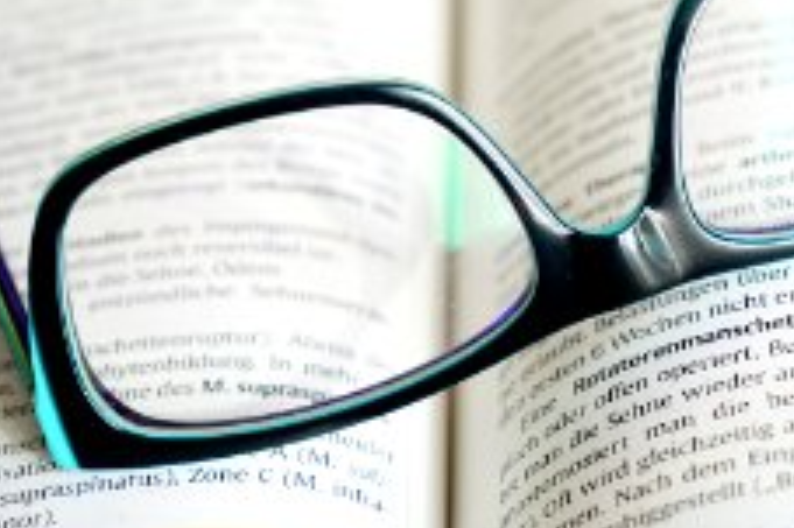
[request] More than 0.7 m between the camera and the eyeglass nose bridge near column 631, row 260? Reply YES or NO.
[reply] NO
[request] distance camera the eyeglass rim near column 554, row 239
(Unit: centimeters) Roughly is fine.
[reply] 29
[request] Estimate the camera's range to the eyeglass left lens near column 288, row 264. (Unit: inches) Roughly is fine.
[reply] 12
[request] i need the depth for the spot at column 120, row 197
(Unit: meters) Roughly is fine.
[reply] 0.32
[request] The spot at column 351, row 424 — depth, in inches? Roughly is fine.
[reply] 12
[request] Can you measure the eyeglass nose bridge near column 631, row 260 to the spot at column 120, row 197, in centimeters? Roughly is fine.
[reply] 7
